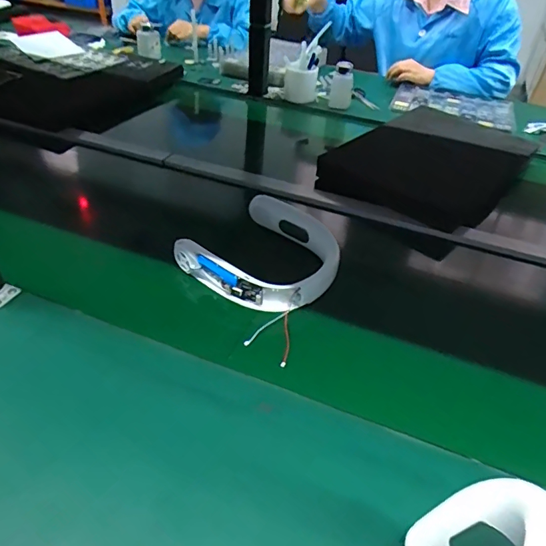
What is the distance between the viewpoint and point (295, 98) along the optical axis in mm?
1164

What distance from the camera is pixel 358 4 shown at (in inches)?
58.43

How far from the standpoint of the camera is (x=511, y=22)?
1.276 m

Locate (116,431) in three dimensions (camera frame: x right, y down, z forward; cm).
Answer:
(-16.2, 16.4, 46.8)

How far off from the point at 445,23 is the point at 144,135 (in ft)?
3.073

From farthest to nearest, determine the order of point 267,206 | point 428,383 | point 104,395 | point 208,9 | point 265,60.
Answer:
1. point 208,9
2. point 265,60
3. point 267,206
4. point 428,383
5. point 104,395

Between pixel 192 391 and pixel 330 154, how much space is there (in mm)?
572

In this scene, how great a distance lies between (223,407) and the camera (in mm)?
492

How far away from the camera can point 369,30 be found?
147.3cm

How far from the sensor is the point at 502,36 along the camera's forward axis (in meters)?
1.283

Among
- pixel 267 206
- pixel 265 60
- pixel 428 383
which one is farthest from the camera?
pixel 265 60

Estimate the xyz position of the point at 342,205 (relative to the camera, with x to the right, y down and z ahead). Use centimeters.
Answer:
(13.5, -13.1, 88.1)

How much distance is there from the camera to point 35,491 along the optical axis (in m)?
0.431

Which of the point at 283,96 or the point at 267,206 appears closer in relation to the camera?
the point at 267,206

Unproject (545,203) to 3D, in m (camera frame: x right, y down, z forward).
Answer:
(0.664, -0.169, 1.105)

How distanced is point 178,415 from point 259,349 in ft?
0.415

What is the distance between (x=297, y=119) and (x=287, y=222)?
0.602m

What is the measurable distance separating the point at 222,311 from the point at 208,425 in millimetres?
185

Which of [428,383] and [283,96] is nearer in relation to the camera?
[428,383]

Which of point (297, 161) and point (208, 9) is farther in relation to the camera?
point (208, 9)

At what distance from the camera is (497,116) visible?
47.85 inches

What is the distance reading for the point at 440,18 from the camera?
4.350 feet

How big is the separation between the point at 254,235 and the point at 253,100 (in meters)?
0.482
